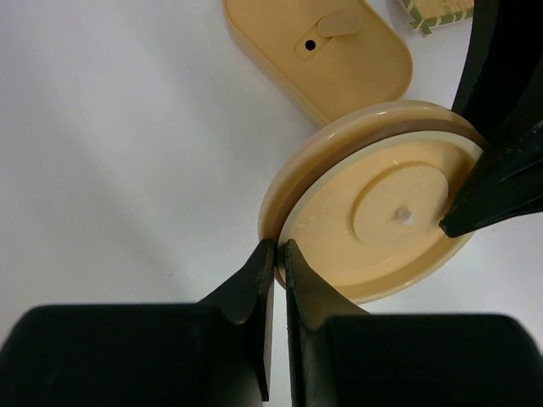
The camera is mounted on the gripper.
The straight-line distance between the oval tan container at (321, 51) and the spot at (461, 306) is 312 millimeters.
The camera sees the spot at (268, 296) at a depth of 84 millimeters.
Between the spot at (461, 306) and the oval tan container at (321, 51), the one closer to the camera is the oval tan container at (321, 51).
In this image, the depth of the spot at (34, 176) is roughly 349 millimeters.
